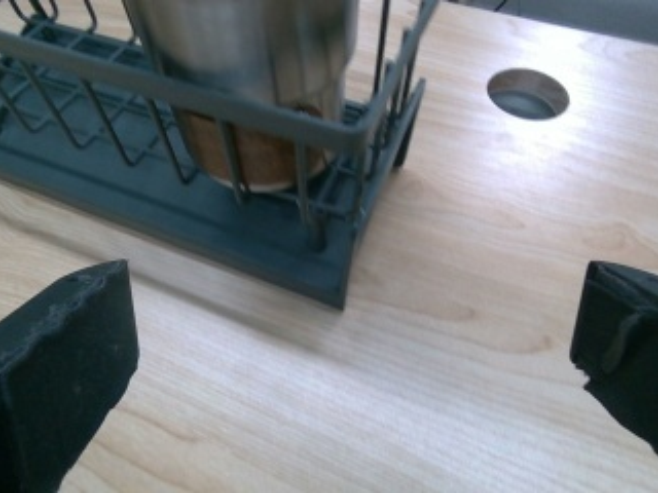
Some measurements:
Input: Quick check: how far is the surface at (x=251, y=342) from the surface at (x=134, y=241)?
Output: roughly 8.2 cm
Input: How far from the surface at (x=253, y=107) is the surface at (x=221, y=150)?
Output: 4.4 cm
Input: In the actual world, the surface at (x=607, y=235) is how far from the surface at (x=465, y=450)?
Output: Best guess: 13.1 cm.
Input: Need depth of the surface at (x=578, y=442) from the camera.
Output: 17.3 cm.
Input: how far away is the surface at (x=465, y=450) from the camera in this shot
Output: Its depth is about 17.1 cm.
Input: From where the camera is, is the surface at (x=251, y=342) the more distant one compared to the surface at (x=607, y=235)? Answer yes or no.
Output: No
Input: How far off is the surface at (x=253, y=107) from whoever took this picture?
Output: Approximately 11.8 cm.
